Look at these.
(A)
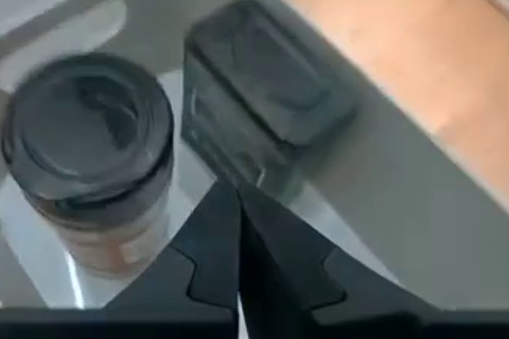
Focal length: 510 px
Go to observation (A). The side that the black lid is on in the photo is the left.
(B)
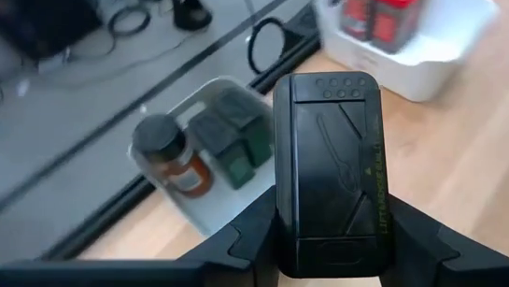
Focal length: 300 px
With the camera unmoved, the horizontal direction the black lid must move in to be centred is right.
